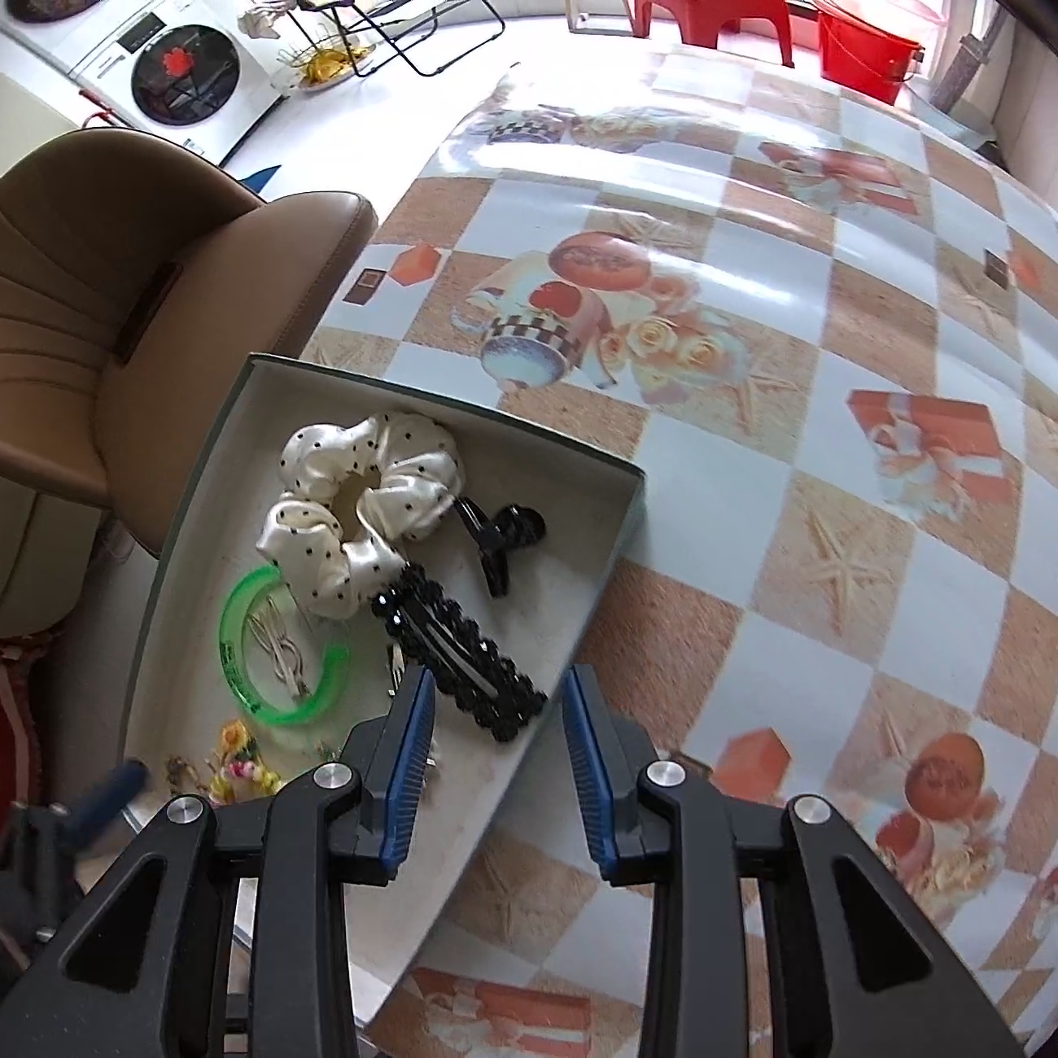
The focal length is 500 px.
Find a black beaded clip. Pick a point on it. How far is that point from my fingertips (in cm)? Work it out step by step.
Where the fingertips would meet: pixel (499, 693), depth ≈ 12.9 cm
Black beaded clip: pixel (429, 626), depth ≈ 19.3 cm
Forward = object depth − fingertip depth = 19.3 − 12.9 = 6.4 cm
Right of the fingertips ≈ -2.7 cm
Down from the fingertips ≈ -0.9 cm
Straight-line distance = √(forward² + right² + down²) = √(6.4² + (-2.7)² + (-0.9)²) = 7.0 cm
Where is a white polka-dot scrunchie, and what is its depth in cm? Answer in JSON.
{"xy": [330, 574], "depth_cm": 19.1}
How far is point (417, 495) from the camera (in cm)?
19.4
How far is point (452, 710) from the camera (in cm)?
20.3
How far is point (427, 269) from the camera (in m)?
0.246
